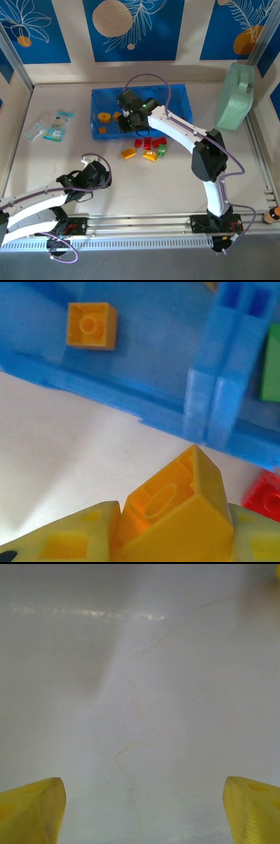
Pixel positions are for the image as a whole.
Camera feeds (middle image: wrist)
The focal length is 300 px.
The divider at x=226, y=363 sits 111 mm from the camera.
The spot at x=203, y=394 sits 126 mm from the camera.
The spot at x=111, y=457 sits 247 mm from the camera.
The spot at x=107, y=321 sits 218 mm from the camera.
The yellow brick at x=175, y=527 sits 71 mm from the camera.
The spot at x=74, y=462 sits 257 mm from the camera.
